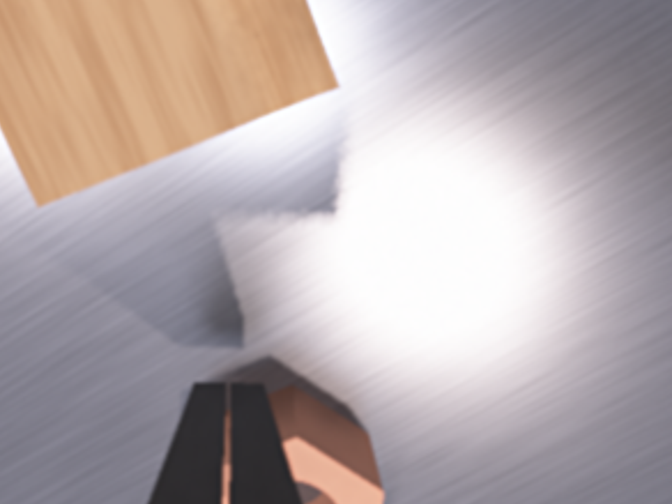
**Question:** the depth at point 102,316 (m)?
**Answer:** 0.13 metres.

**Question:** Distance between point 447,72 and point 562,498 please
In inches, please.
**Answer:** 4 inches.

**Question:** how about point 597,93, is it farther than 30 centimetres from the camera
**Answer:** No.

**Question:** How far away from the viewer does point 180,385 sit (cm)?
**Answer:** 14 centimetres.

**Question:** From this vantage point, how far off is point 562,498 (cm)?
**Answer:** 16 centimetres.

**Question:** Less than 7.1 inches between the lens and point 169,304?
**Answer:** Yes.

